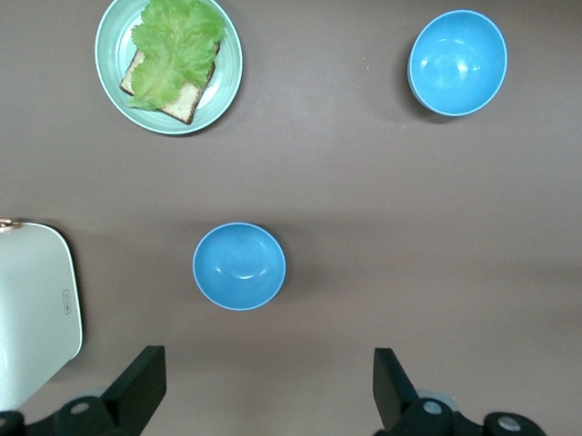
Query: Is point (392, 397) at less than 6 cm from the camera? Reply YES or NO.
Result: NO.
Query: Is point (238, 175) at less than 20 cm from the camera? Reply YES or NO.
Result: NO.
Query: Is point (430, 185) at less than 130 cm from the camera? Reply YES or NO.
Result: YES.
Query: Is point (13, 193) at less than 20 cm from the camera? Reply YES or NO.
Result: NO.
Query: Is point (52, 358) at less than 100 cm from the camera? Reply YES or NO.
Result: YES.
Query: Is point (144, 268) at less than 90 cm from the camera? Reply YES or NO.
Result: YES.
